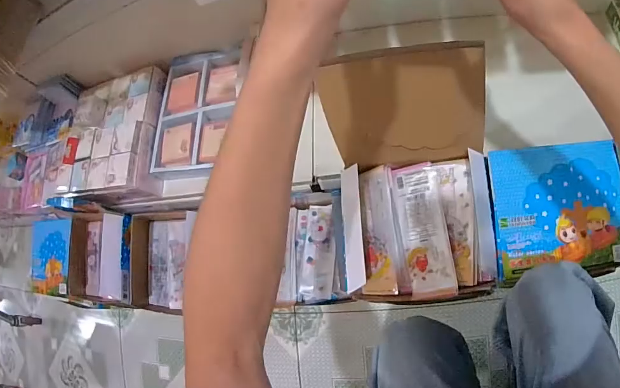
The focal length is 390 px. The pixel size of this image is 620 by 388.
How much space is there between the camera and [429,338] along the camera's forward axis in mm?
544

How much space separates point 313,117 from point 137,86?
46.9 cm

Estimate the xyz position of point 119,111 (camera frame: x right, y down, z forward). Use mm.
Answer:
(-496, -201, 899)

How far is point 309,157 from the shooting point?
0.814 meters

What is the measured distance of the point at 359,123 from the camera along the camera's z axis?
591 mm

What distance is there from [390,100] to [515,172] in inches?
9.77

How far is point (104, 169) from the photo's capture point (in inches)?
32.78

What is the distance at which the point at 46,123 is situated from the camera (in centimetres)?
102.0

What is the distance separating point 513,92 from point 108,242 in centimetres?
101.3

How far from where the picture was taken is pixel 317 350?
0.870 m

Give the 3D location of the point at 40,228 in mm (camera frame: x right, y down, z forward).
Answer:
(-895, 115, 1050)

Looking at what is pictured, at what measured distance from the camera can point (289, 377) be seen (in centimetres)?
86.8

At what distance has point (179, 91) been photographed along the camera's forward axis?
907 mm

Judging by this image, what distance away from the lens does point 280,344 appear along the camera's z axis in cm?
89.5

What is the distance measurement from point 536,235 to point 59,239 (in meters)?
1.249

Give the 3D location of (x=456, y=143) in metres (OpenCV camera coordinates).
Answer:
(0.239, -0.083, 0.602)

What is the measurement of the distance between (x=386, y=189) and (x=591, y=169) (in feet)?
1.210
